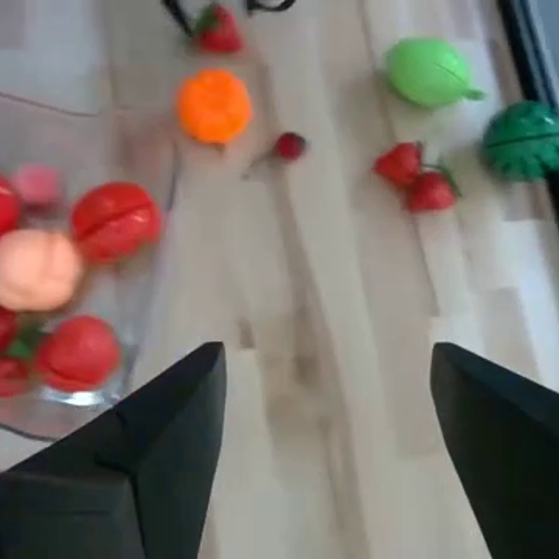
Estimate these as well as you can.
**Would turning the camera left reduce the error in centring the toy watermelon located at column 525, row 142? Answer in JSON.**
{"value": "no"}

**Would pulling the toy watermelon toward the light green fruit located at column 429, row 76 mean dragging it to the left in the image? Answer in JSON.**
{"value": "yes"}

**If the arm was aimed at the red cherry located at column 5, row 371 but stopped at the light green fruit located at column 429, row 76, on which side of its target did it miss, left or right? Answer in JSON.**
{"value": "right"}

**Would a line sliding down from the top of the photo reach the light green fruit located at column 429, row 76 before the red cherry located at column 5, row 371? Answer in JSON.**
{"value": "yes"}

**If y increases upward from the bottom of the image, is the y of the red cherry located at column 5, row 371 minus the y of the toy watermelon positive or negative? Answer in JSON.**
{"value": "negative"}

